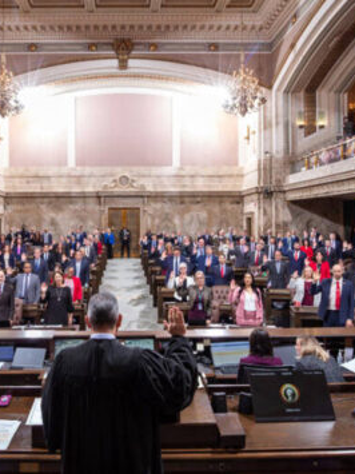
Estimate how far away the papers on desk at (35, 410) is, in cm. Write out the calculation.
Edge pixels: (36, 397), (36, 425)
Physical size ≈ 17.4 cm
Apparent size = 425 - 397 = 28 px
Focal length ≈ 440 px
Depth = focal length · physical size / apparent size = 440 · 17.4 / 28 = 273.4 cm
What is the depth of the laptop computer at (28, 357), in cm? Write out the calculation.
Edge pixels: (12, 357), (45, 358)
Physical size ≈ 33.2 cm
Apparent size = √((45 - 12)² + (358 - 357)²) = 33 px
Depth = focal length · physical size / apparent size = 440 · 33.2 / 33 = 442.7 cm
